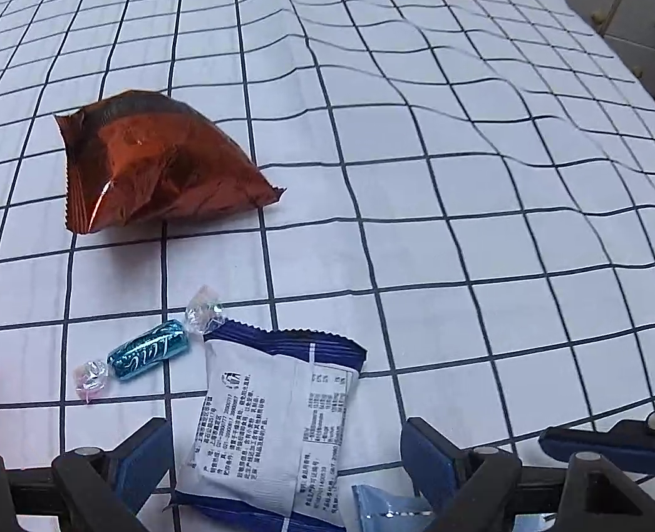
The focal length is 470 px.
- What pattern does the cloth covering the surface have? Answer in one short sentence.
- It has dark grid lines on a white background.
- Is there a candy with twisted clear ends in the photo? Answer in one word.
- Yes
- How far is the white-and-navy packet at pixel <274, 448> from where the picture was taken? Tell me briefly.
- About 15.3cm from the camera.
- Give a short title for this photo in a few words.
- Snacks on a tablecloth
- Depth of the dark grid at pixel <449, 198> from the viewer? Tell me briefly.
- About 24.3cm from the camera.
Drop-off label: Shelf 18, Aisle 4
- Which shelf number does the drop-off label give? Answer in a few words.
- Shelf 18
